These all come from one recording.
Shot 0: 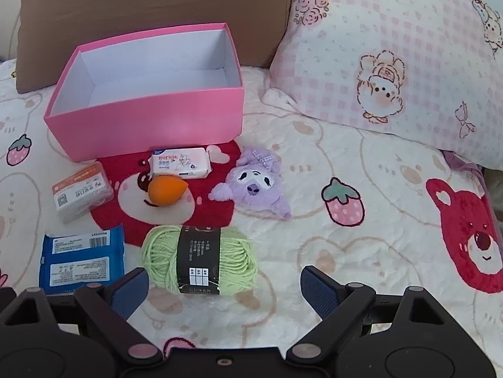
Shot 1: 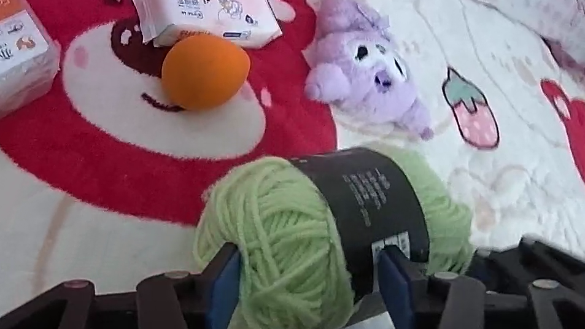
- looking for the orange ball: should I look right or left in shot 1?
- Left
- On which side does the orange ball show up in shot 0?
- Left
